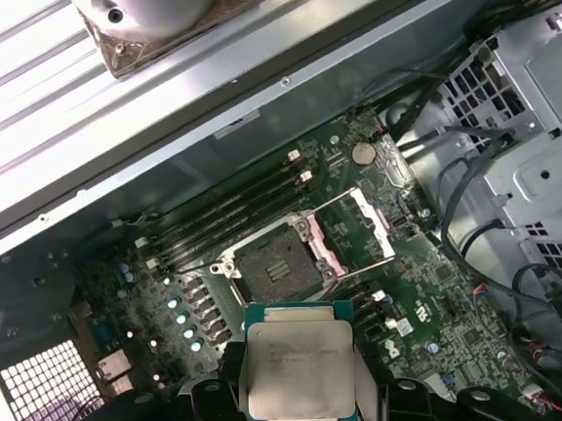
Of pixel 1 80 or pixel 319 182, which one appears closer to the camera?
pixel 319 182

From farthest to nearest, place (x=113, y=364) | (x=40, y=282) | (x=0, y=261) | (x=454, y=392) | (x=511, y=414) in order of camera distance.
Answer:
(x=454, y=392), (x=113, y=364), (x=40, y=282), (x=0, y=261), (x=511, y=414)

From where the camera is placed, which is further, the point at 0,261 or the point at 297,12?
the point at 297,12

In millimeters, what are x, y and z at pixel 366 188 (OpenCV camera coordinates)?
(74, -19, 336)

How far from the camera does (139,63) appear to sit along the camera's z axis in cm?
36.7

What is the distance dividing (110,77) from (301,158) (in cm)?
20.4

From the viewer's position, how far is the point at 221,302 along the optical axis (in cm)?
33.1

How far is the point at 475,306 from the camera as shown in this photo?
0.32m

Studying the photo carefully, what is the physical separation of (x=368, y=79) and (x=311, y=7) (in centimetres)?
13.3

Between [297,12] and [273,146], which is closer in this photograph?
[273,146]

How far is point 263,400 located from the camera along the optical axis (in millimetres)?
152

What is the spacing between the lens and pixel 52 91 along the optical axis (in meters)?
0.37

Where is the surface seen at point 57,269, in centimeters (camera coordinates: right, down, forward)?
(-16.1, 4.3, 27.5)

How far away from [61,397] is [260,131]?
223 mm

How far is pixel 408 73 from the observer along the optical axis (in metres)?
0.34

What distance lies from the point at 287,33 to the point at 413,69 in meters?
0.13

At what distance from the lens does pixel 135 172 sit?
190mm

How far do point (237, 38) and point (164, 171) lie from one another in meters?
0.20

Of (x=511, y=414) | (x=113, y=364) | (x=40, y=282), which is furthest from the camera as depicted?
(x=113, y=364)

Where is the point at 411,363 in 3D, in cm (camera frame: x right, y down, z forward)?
(11.0, 12.9, 32.5)

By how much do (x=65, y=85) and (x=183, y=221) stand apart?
185 mm

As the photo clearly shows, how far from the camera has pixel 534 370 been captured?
31.7cm

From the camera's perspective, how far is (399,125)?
349 mm
